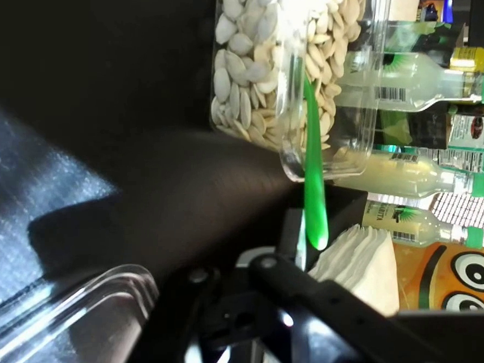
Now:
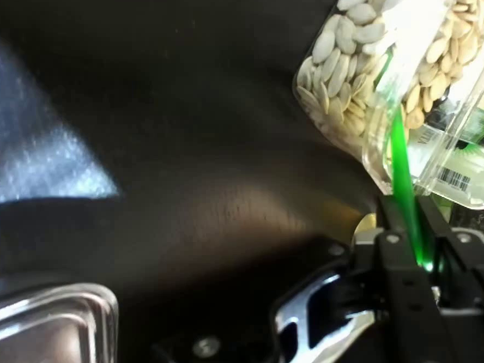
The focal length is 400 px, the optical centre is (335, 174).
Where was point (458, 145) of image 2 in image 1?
[384, 62]
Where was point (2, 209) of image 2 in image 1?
[35, 225]
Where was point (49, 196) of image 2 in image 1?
[65, 206]
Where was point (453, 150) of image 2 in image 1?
[382, 68]
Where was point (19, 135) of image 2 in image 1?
[24, 166]
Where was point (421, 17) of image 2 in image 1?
out of view
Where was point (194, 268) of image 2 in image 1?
[202, 235]
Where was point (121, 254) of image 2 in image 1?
[138, 238]
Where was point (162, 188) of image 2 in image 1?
[149, 176]
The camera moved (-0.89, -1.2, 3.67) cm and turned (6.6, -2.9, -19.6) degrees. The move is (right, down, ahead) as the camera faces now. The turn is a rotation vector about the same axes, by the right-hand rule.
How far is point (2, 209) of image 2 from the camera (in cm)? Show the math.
Match in image 1: (35, 225)
Lens distortion: small
Without the rotation = (35, 225) rotated by (-6.6, 2.9, 19.6) degrees = (56, 171)
Parallax in x = 56 - 2 = 54 px
Pixels from centre = 56 - 335 = -279 px
Depth = (focal length * move right - pixels from centre * move ahead) / parallax = (400 * (-0.89) - (-279) * 3.67) / 54 = (-356 - (-1023.93)) / 54 = 667.93 / 54 = 12.4 cm
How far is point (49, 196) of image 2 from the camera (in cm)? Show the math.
Match in image 1: (65, 206)
Lens distortion: small
Without the rotation = (65, 206) rotated by (-6.6, 2.9, 19.6) degrees = (90, 163)
Parallax in x = 90 - 49 = 41 px
Pixels from centre = 90 - 335 = -245 px
Depth = (focal length * move right - pixels from centre * move ahead) / parallax = (400 * (-0.89) - (-245) * 3.67) / 41 = (-356 - (-899.15)) / 41 = 543.15 / 41 = 13.2 cm
